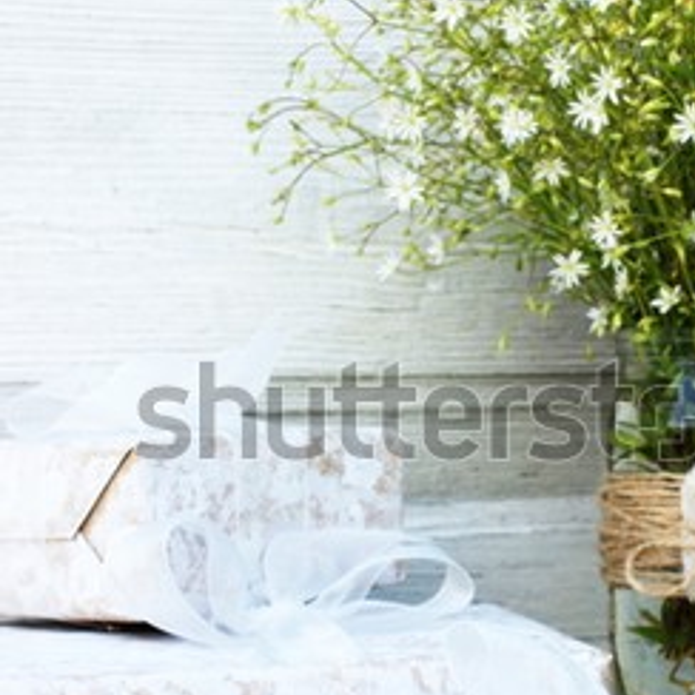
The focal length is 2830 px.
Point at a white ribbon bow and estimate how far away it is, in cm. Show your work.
Location: (277, 585)
Edges: (115, 579), (474, 591)
Span in pixels = √((474 − 115)² + (591 − 579)²) = 359 px
True span ≈ 11.4 cm
Depth = focal length × true span / span in pixels = 2830 × 11.4 / 359 = 89.9 cm
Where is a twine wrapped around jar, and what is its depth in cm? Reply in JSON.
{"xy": [673, 542], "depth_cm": 95.5}
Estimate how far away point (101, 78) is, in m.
1.045
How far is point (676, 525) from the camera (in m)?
0.954
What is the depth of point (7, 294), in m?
1.031
